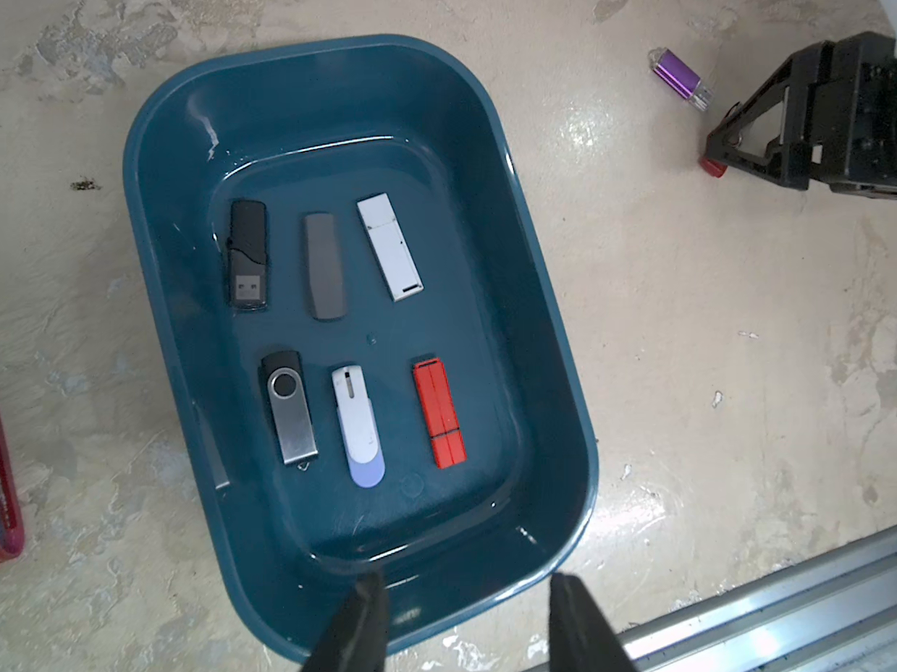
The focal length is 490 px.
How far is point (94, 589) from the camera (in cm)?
22.7
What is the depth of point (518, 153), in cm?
30.8
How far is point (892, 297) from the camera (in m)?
0.37
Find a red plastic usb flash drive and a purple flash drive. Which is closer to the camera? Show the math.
Red plastic usb flash drive: at (429, 371), depth ~ 26.9 cm
Purple flash drive: at (665, 64), depth ~ 33.9 cm
Compare the depths: 26.9 < 33.9
Closer to the camera: red plastic usb flash drive
